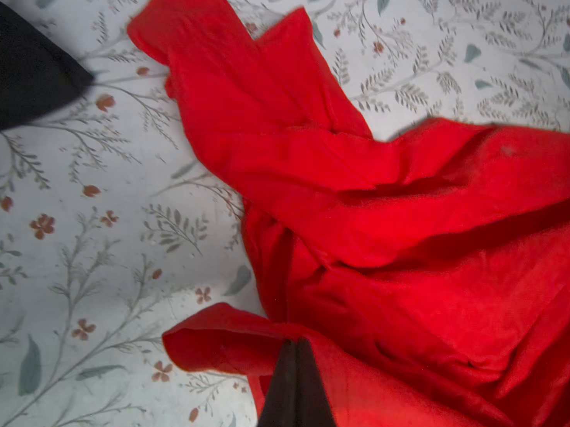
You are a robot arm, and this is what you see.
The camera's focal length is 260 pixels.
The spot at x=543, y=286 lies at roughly eight inches from the camera.
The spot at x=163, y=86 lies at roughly nine inches from the camera.
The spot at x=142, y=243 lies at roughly eight inches from the camera.
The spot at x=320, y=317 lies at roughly seven inches from the camera.
